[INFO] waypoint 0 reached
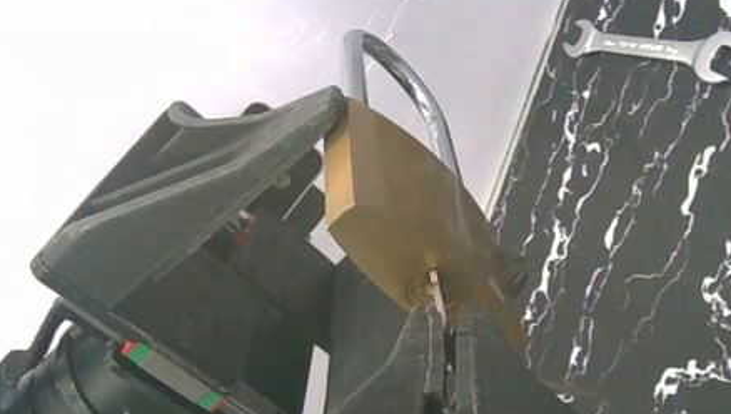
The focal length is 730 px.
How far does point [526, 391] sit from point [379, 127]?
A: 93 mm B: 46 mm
A

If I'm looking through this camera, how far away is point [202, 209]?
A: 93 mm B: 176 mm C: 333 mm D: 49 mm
B

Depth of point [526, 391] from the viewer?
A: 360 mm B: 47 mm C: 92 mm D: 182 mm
C

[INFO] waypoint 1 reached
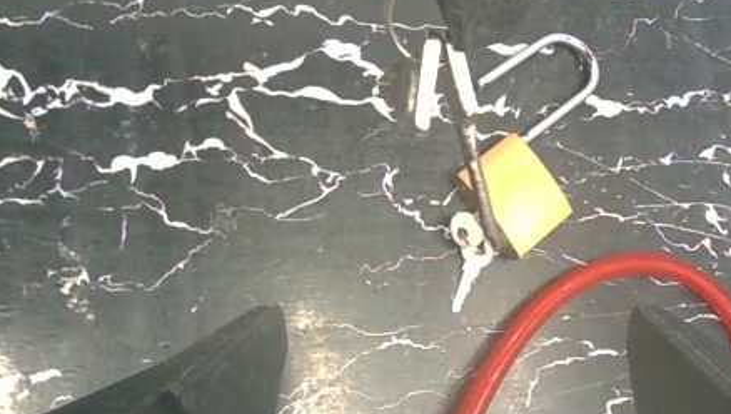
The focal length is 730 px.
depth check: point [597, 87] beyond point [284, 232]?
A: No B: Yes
B

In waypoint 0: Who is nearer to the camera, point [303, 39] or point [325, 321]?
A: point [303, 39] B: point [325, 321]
B

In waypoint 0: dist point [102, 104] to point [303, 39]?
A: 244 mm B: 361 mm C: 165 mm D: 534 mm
C

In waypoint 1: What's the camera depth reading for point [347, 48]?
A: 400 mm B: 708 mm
A

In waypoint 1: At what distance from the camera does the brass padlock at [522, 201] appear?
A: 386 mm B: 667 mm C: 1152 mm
A

